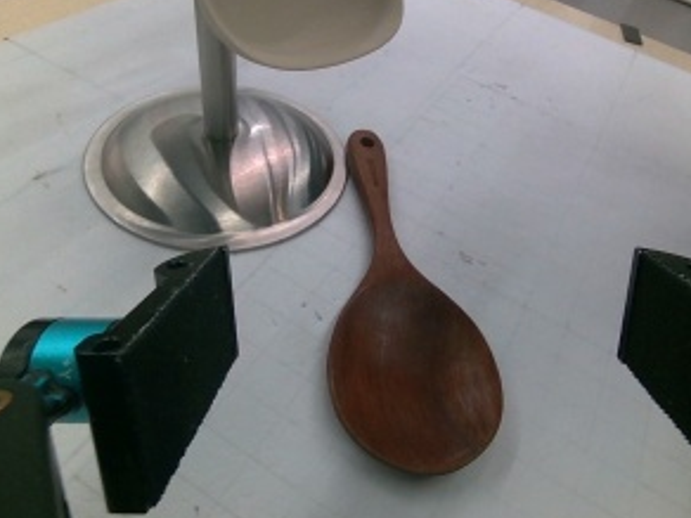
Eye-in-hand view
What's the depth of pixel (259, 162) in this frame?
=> About 30.3 cm.
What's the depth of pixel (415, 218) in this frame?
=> About 29.9 cm.
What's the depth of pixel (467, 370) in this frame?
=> About 22.5 cm.
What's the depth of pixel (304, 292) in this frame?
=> About 25.6 cm.
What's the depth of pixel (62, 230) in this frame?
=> About 26.2 cm.
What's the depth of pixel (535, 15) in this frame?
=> About 52.0 cm.
